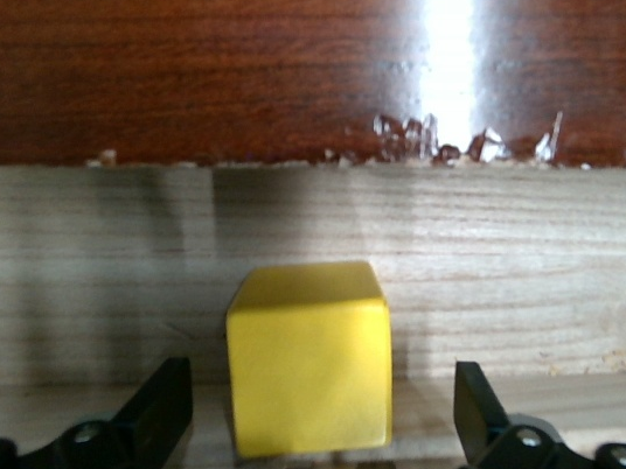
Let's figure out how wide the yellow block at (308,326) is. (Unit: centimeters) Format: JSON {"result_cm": 4.8}
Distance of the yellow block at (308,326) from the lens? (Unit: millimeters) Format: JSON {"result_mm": 135}
